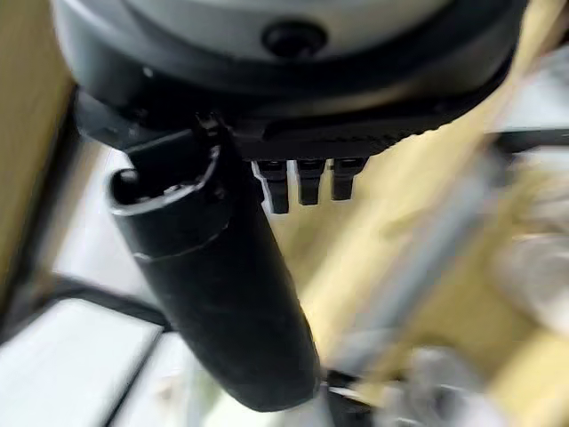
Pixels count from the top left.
Q1. In terms of depth, which comes first from the camera: the spot at (373, 30) or the spot at (383, 230)?
A1. the spot at (373, 30)

Q2. From the spot at (81, 144), how far is the spot at (494, 90)?
A2. ~36.7 cm

Q3. Quick one: depth of the spot at (81, 144)?
A3. ~29.8 cm

Q4. Say whether the spot at (265, 28) is located less than 7.5 cm from the camera that shot this. True or false?
A4. true

Q5. The spot at (164, 212) is how far from the spot at (383, 230)?
A5. ~24.8 cm

Q6. Checking: how far is the spot at (116, 76) from my camera right now?
A6. ~4.6 cm

